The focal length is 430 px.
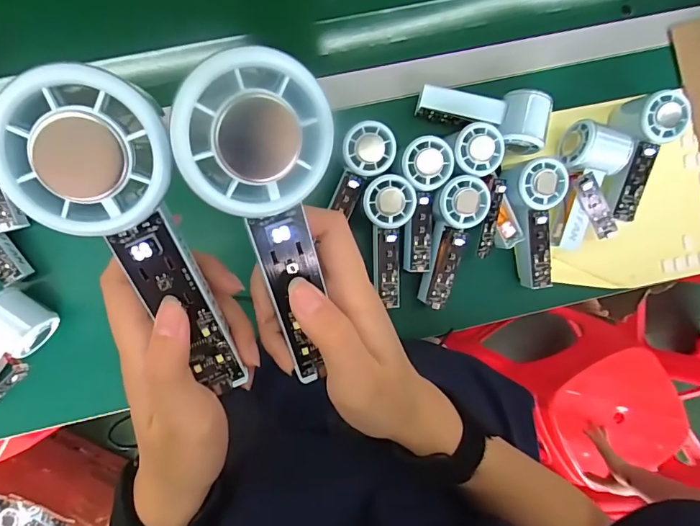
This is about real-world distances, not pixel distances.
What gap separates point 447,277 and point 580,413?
0.62m

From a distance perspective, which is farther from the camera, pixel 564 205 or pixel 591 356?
pixel 591 356

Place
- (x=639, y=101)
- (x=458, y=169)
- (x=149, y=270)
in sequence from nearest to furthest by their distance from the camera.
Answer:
(x=149, y=270), (x=458, y=169), (x=639, y=101)

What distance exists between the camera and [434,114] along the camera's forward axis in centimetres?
51.7

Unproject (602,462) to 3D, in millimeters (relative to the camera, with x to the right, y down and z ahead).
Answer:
(459, 365, 835)

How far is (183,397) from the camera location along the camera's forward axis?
176mm

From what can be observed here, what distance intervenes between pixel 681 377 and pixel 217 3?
53.25 inches

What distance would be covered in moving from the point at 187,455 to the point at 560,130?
569 mm

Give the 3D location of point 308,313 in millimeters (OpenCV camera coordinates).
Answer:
(-18, 22, 185)

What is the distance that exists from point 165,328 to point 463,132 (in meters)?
0.41

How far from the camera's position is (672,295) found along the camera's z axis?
1.30 meters

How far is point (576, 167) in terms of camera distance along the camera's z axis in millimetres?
533

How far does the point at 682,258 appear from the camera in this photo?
1.965ft

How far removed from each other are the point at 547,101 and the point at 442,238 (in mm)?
195

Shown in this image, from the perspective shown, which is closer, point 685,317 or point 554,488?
point 554,488

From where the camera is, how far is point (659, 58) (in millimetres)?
582

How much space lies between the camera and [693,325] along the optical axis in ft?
4.50

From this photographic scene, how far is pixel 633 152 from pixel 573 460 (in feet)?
2.19

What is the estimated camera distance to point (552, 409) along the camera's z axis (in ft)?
3.04

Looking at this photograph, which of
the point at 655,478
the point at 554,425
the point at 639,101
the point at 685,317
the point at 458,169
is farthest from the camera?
the point at 685,317

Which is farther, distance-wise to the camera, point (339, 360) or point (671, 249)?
point (671, 249)

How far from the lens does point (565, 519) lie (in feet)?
0.98

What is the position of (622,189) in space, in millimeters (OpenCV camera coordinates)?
(319, -88, 540)
